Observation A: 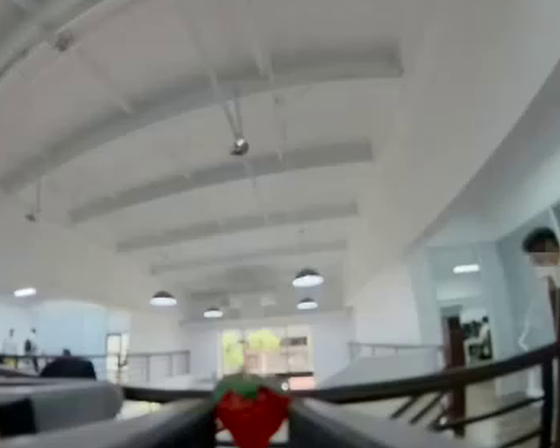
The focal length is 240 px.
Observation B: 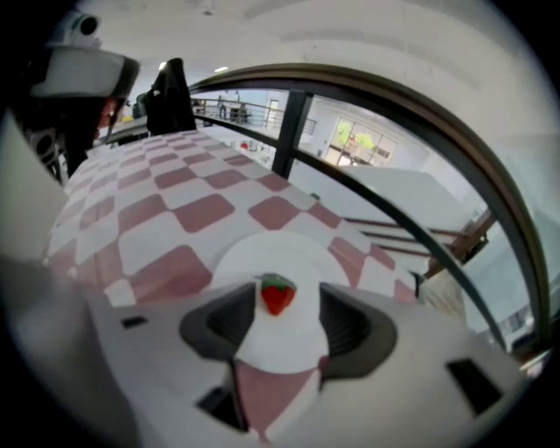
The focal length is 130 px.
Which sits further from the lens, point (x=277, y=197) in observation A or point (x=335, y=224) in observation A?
point (x=335, y=224) in observation A
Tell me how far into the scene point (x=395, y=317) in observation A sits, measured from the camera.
3.8 m
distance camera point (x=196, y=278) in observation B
0.1 m
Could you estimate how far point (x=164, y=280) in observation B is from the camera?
0.1 m
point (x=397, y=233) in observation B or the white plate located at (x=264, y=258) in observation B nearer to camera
the white plate located at (x=264, y=258) in observation B
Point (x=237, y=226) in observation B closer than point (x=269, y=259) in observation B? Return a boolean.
false
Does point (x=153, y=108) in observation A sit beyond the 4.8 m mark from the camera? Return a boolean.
false
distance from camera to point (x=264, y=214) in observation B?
0.2 m
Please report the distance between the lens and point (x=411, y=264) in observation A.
3.4 m
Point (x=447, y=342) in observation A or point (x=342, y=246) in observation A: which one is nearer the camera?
point (x=447, y=342) in observation A
